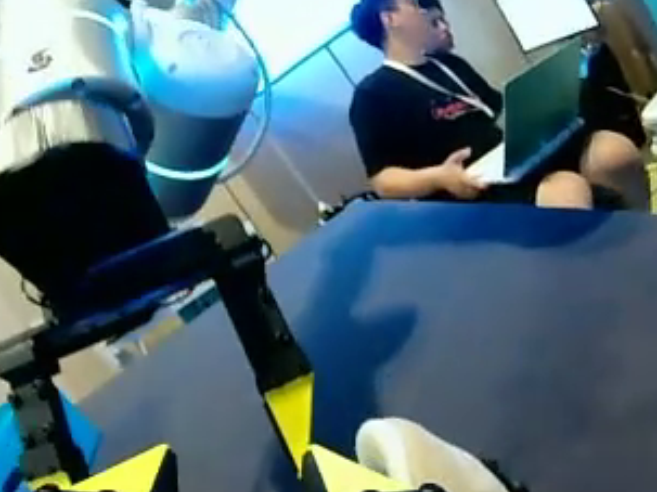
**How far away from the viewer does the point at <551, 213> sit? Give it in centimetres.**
44.8 cm

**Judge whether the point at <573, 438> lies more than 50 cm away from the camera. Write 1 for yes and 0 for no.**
0

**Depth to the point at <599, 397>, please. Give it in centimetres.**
22.5 cm

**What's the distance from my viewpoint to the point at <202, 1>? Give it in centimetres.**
55.9 cm

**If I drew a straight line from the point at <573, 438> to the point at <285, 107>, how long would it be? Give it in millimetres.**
1958 mm

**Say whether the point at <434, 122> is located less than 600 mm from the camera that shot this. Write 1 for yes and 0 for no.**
0

